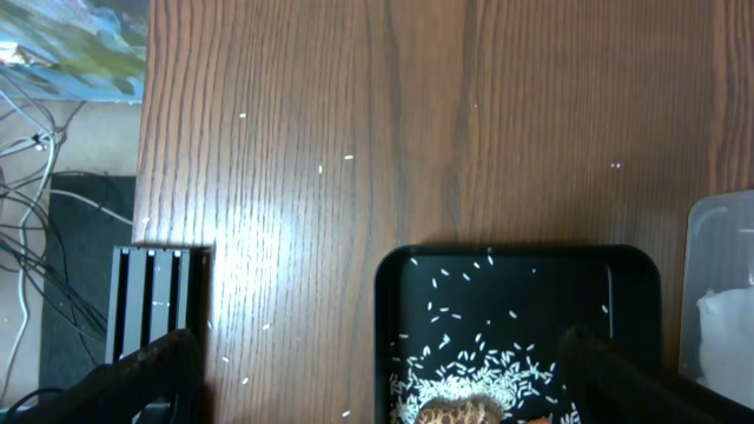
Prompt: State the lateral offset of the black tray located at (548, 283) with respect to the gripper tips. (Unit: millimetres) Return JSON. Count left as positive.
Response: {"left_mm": -127}

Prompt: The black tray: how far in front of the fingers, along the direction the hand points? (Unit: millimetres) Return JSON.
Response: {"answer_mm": 164}

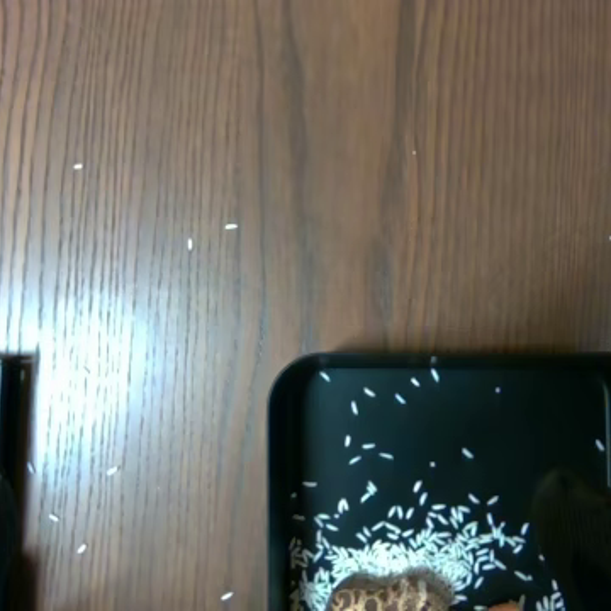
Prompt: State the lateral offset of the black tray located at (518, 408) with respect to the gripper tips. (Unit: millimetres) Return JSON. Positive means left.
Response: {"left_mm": -127}

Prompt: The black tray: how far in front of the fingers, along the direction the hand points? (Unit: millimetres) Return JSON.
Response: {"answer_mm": 164}

